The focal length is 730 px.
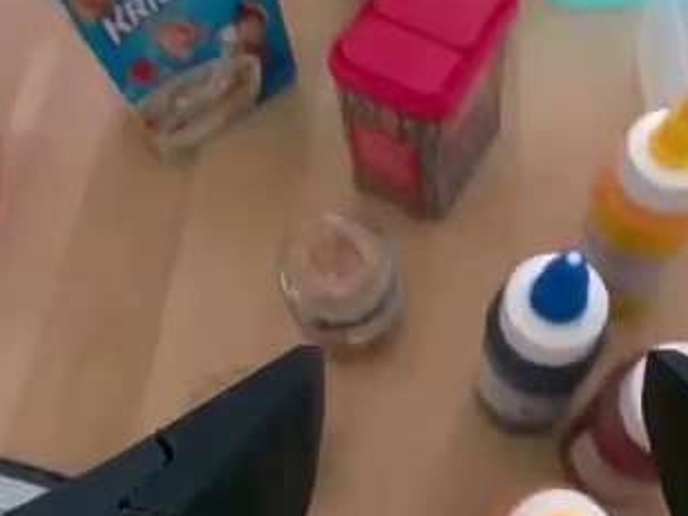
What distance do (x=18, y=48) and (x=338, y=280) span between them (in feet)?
0.76

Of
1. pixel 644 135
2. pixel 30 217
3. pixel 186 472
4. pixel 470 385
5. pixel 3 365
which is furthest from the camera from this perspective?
pixel 30 217

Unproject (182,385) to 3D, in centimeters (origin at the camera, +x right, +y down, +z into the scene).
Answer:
(-6.2, 4.9, 28.8)

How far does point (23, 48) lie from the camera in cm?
36.8

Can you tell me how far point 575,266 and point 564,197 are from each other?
141 mm

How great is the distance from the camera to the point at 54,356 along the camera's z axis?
0.982ft

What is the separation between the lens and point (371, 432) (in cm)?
27.2

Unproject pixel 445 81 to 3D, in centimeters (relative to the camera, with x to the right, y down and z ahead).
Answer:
(3.4, -5.8, 23.5)

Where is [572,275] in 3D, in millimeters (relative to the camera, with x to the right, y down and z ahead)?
(56, 4, 171)

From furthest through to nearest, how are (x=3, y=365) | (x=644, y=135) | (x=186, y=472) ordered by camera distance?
(x=3, y=365) → (x=644, y=135) → (x=186, y=472)

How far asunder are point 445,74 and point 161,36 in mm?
109

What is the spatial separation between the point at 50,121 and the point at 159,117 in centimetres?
7.5

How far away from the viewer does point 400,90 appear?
0.24 m

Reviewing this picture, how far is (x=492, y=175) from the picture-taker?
31.1 cm

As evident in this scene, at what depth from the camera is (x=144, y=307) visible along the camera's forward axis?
0.996 ft

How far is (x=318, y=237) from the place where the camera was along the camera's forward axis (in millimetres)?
244

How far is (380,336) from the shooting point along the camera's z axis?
0.869ft

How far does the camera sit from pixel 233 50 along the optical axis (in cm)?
30.1

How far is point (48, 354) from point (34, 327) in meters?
0.01

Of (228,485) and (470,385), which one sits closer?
(228,485)

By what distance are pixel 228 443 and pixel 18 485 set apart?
0.15 meters

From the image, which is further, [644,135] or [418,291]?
[418,291]

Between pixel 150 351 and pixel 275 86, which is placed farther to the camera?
pixel 275 86
